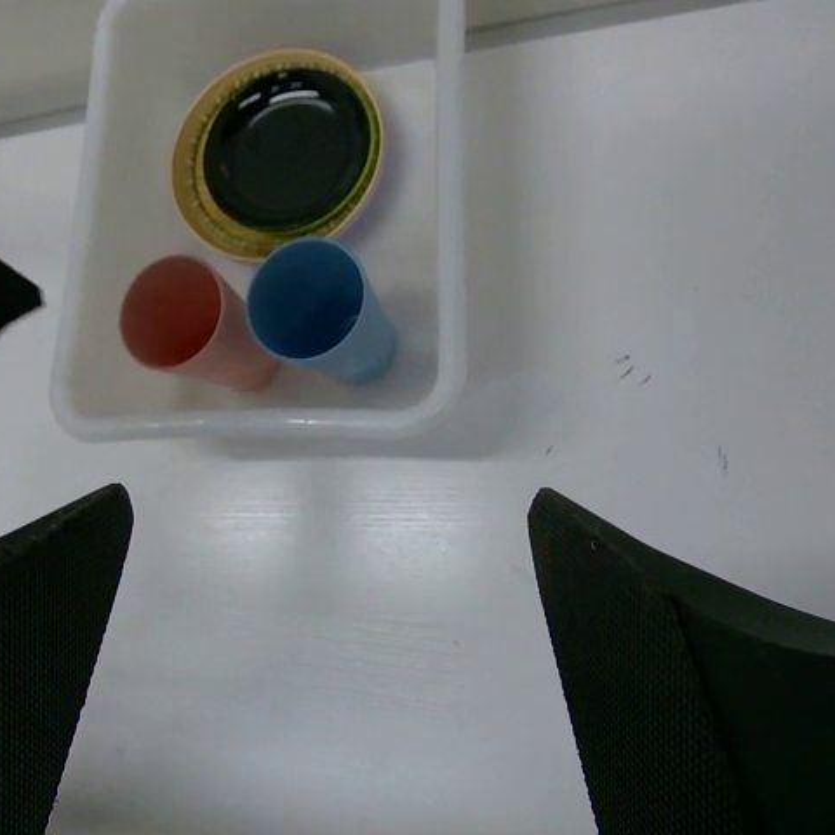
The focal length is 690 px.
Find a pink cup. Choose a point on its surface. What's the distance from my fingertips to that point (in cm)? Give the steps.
Where the fingertips would meet: pixel (327, 500), depth ~ 14.9 cm
Pink cup: pixel (183, 320), depth ~ 53.6 cm
Ahead = object depth - fingertip depth = 53.6 - 14.9 = 38.7 cm
Right of the fingertips ~ -12.8 cm
Down from the fingertips ~ -9.1 cm
Total distance = sqrt(ahead**2 + right**2 + down**2) = sqrt(38.7**2 + (-12.8)**2 + (-9.1)**2) = 41.8 cm
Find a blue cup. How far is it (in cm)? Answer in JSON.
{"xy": [317, 317], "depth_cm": 52.9}
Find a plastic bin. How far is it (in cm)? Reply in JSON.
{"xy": [159, 47], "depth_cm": 59.5}
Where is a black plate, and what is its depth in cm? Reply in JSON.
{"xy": [287, 152], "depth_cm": 59.7}
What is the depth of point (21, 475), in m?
0.664
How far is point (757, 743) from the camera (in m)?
0.064
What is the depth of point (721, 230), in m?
0.507
